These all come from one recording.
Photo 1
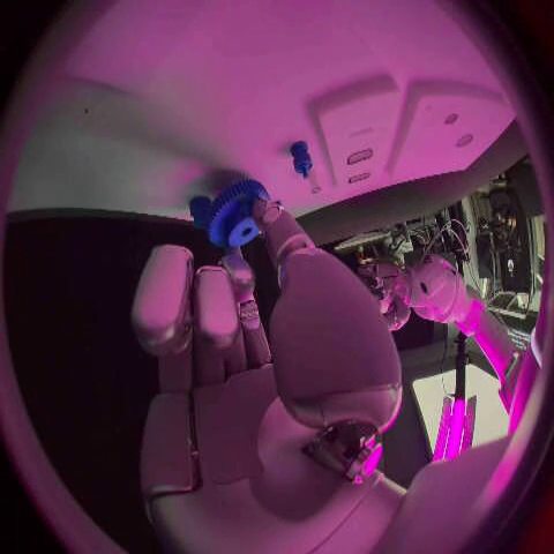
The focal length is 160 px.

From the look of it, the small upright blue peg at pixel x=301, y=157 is 10 cm from the camera.
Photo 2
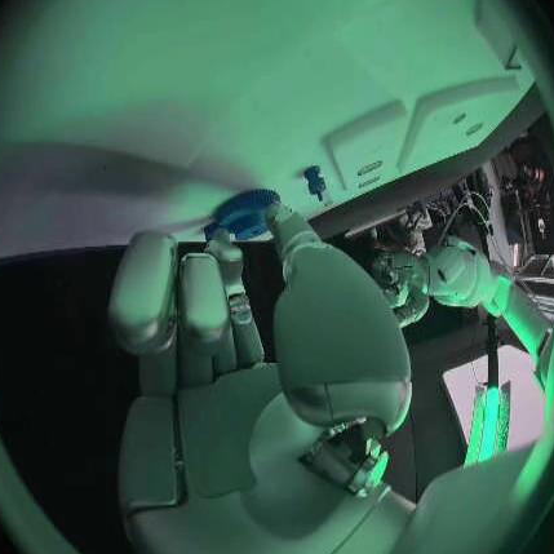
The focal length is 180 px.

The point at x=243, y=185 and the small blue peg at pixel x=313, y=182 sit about 5 cm from each other.
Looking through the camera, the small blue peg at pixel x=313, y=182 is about 12 cm away.
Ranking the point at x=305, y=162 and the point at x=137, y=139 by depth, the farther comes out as the point at x=305, y=162.
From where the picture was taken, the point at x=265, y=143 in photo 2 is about 8 cm away.
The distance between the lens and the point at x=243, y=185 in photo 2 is 12 cm.
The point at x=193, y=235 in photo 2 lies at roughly 17 cm from the camera.
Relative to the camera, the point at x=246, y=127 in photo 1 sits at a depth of 8 cm.
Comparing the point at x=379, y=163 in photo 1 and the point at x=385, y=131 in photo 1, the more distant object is the point at x=379, y=163 in photo 1.
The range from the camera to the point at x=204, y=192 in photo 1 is 13 cm.
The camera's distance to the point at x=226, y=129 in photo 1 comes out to 7 cm.
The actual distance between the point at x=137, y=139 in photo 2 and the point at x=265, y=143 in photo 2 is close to 6 cm.
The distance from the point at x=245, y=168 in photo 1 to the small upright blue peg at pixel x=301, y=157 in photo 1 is 5 cm.
